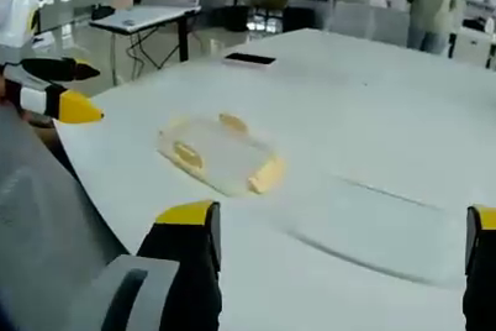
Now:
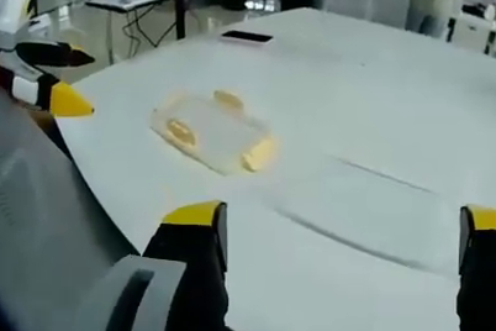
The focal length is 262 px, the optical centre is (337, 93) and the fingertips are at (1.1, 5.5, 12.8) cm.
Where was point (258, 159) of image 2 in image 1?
[264, 181]
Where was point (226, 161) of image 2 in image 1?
[232, 183]
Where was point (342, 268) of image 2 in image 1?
[348, 285]
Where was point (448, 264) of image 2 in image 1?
[453, 277]
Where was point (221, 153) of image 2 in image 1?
[227, 176]
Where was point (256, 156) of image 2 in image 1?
[262, 178]
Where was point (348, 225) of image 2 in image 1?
[354, 243]
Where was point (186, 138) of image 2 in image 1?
[194, 161]
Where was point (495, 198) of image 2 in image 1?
out of view
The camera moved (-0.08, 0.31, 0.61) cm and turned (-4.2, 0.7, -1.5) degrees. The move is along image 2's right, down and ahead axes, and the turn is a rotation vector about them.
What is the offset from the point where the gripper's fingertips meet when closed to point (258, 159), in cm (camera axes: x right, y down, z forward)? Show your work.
Same point in image 1: (264, 181)
Lens distortion: small
Without the rotation = (264, 181) rotated by (4.2, -0.7, 1.5) degrees = (260, 158)
Disparity in x = 260 - 258 = 2 px, too small to triangulate
Depth by eye ≈ 29.5 cm
Right of the camera ≈ -9.4 cm
Down from the camera ≈ 7.9 cm
Offset = (right, down, depth) - fingertips = (-9.4, 7.9, 29.5) - (1.1, 5.5, 12.8) = (-10.5, 2.4, 16.7) cm
Is that point where the fingertips would close? no
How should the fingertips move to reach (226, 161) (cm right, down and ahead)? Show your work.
Same point in image 1: (232, 183)
Lens distortion: too large to triangulate
Depth by eye ≈ 28.4 cm
Right of the camera ≈ -13.3 cm
Down from the camera ≈ 8.1 cm
Offset = (right, down, depth) - fingertips = (-13.3, 8.1, 28.4) - (1.1, 5.5, 12.8) = (-14.4, 2.6, 15.6) cm
Is that point where the fingertips would close? no
